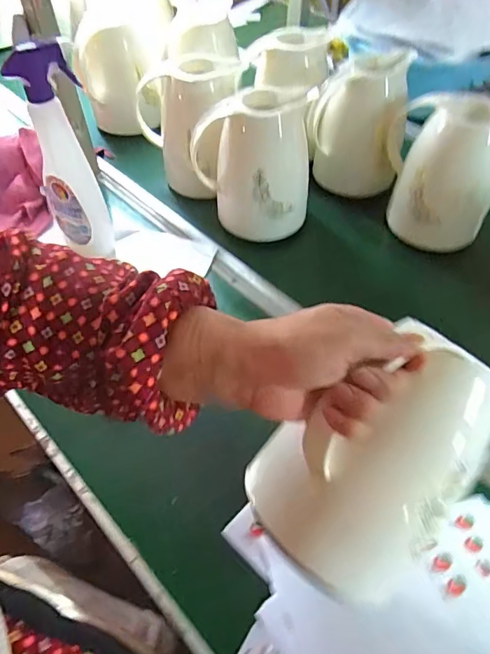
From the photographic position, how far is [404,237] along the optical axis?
0.74m

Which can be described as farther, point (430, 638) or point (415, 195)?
point (415, 195)

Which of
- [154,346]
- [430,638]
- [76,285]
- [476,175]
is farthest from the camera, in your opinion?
[476,175]

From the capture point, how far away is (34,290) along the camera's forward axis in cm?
30.2

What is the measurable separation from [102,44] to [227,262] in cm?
47.7

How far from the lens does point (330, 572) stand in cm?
34.2

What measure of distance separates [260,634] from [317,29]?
3.193ft

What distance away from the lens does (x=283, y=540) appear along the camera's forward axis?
349 mm

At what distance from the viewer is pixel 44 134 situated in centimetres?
58.5

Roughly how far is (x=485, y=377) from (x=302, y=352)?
0.16 meters

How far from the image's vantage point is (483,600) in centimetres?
44.2

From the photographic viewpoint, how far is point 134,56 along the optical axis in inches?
34.05

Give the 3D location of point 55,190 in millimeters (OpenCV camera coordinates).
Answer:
(-268, -194, 656)

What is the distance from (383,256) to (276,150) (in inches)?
10.57

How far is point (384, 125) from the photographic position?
74.2 centimetres

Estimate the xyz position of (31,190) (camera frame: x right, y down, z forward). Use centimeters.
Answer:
(-37.5, -24.0, 81.3)

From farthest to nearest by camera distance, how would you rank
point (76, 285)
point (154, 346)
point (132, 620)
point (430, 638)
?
point (132, 620)
point (430, 638)
point (76, 285)
point (154, 346)

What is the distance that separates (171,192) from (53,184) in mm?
277

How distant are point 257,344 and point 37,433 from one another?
15.72 inches

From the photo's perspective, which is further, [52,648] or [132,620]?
[132,620]

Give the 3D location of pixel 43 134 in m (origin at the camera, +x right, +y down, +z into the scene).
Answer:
(-0.254, -0.243, 0.586)

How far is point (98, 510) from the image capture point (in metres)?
0.51
